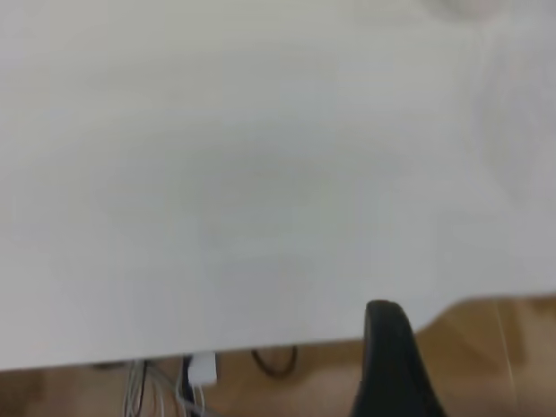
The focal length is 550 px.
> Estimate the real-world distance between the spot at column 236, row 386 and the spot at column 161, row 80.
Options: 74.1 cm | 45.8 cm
74.1 cm
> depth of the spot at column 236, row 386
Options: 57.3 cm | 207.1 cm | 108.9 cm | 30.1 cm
108.9 cm
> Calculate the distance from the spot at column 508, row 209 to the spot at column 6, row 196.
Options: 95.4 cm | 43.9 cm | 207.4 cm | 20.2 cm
43.9 cm
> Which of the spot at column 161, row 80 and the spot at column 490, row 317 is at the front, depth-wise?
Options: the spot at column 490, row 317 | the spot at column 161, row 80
the spot at column 161, row 80
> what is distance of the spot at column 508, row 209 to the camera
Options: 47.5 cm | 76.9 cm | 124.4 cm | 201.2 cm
47.5 cm
